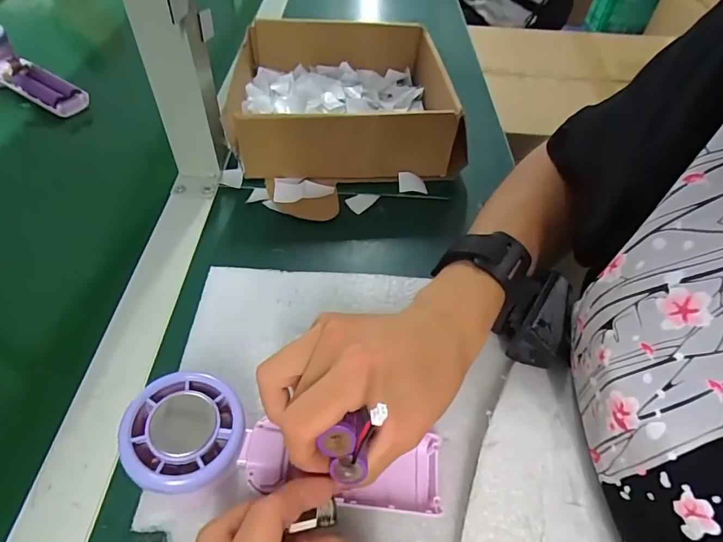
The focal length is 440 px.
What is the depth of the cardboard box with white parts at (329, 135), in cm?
47.3
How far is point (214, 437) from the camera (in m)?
0.217
